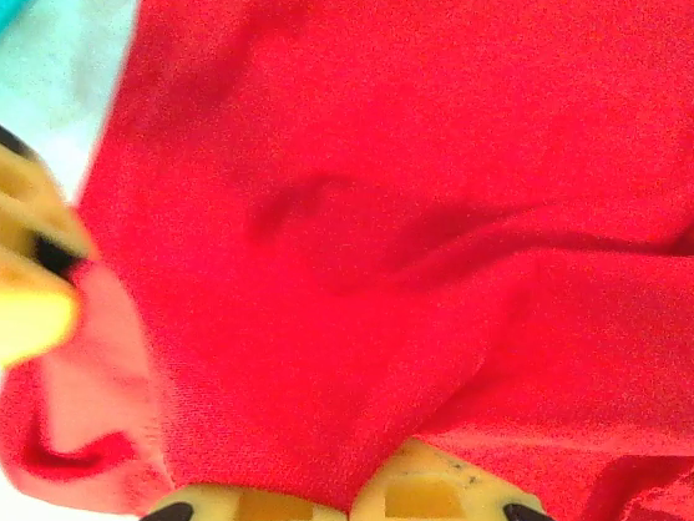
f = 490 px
[request] Next: depth of the spot at pixel 61,241 minus depth of the spot at pixel 345,469. Roughly is fine.
[reply] 5 cm
[request] Taking 40 cm as the threshold, is the spot at pixel 242,141 beyond it from the camera? Reply YES or NO.
[reply] NO
[request] Compared with the spot at pixel 637,20, is the spot at pixel 672,461 farther from the camera? Reply YES or NO.
[reply] NO
